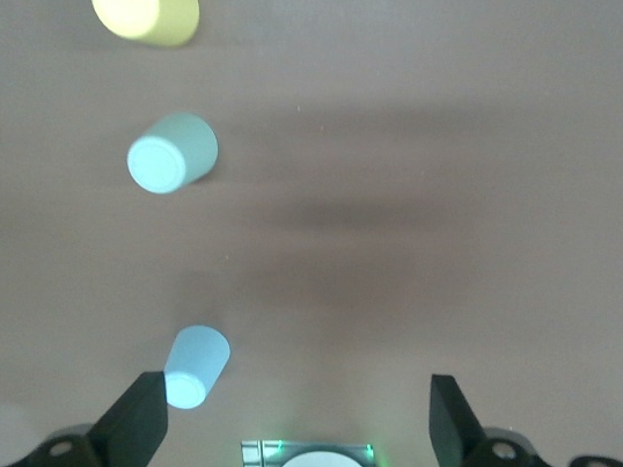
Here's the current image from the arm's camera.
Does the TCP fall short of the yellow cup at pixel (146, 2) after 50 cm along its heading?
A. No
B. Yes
A
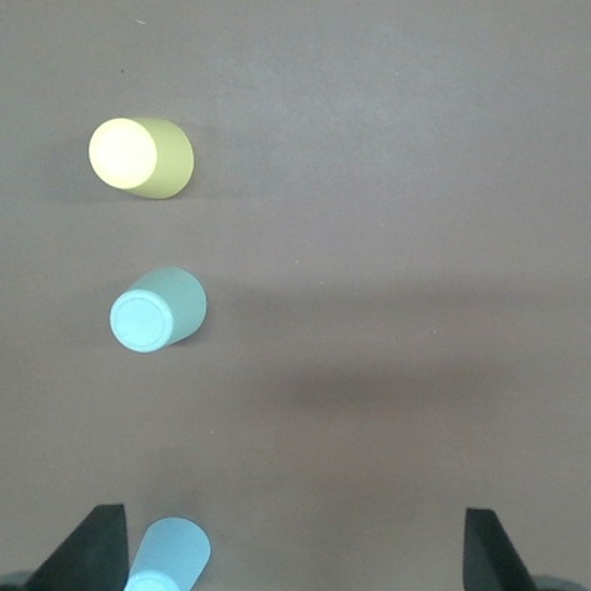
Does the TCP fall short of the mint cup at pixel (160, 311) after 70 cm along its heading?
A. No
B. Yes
A
